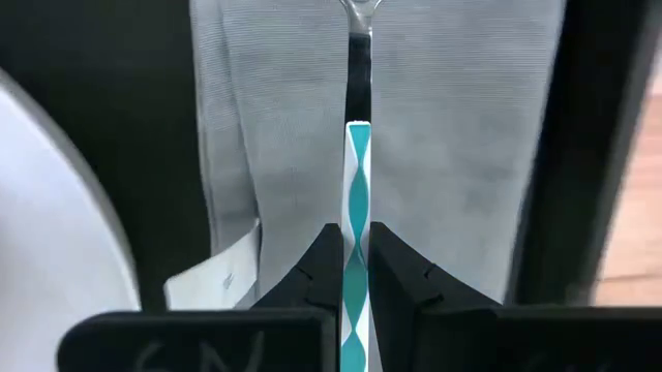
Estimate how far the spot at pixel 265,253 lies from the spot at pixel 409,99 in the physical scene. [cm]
8.2
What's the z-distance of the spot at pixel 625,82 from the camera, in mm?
122
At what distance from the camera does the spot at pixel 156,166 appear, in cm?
12.5
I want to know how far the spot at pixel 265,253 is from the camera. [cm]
13.7
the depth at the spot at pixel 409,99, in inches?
4.8
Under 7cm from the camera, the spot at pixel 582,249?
No
